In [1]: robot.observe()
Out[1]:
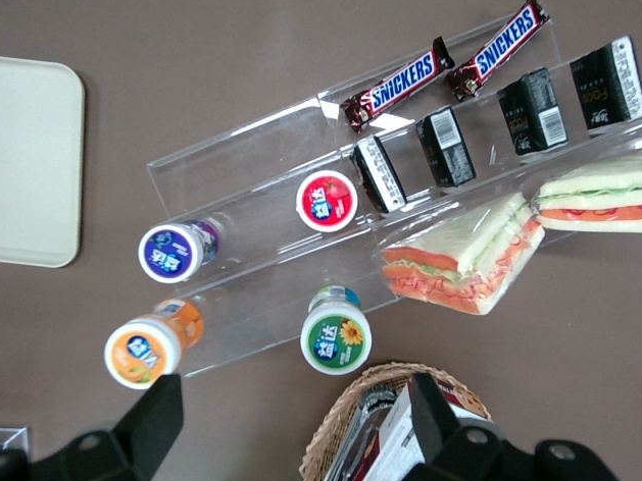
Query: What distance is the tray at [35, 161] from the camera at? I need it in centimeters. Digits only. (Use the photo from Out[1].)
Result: 51.8
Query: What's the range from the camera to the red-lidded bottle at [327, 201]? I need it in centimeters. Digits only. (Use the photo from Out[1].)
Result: 35.0
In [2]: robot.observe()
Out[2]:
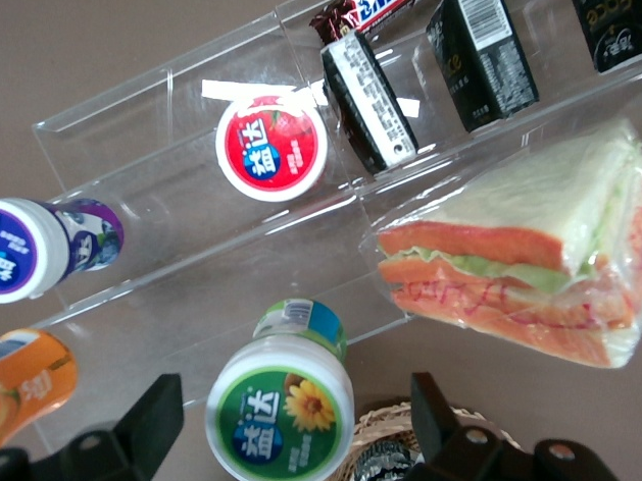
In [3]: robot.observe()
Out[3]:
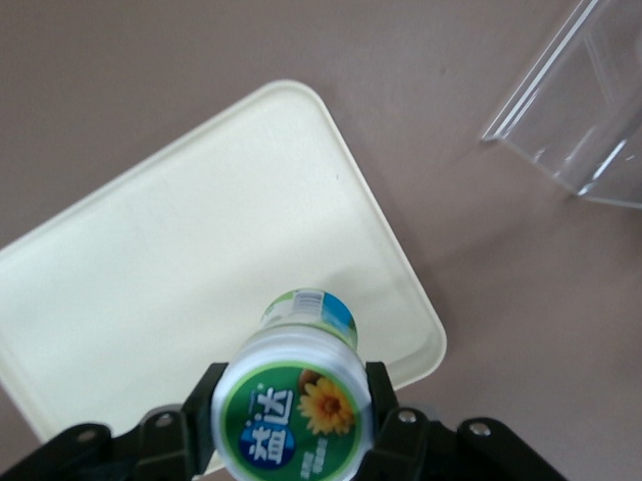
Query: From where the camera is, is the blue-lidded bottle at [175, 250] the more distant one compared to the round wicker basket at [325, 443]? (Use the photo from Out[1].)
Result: no
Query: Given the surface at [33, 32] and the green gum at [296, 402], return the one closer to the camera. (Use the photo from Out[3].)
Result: green gum at [296, 402]
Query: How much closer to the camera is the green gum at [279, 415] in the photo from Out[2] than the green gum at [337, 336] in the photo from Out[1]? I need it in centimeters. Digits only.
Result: 16.1
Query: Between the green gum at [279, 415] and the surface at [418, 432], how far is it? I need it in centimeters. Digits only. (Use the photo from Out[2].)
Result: 4.9
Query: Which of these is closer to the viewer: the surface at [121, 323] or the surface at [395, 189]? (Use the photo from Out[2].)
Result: surface at [395, 189]
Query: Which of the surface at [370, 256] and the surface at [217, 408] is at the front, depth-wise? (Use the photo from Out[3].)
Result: surface at [217, 408]
